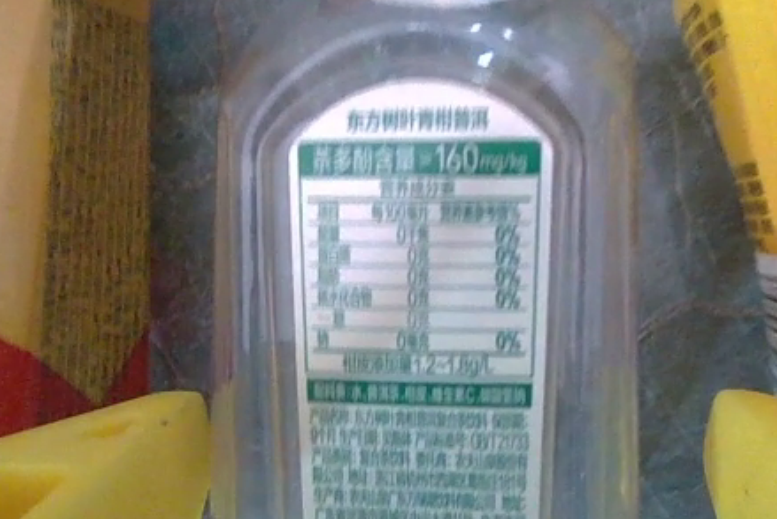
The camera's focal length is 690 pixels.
(1) If I put my fingers on the right side of the white-label bottle at (422, 328), from the camera's view, are they between the white-label bottle at (422, 328) and the tan-label bottle at (6, 151)? Return JSON.
Solution: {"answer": "no"}
(2) Which way should the camera pan to push the tan-label bottle at (6, 151) out of the frame as quickly as possible: left or right? Return JSON.
Solution: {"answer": "right"}
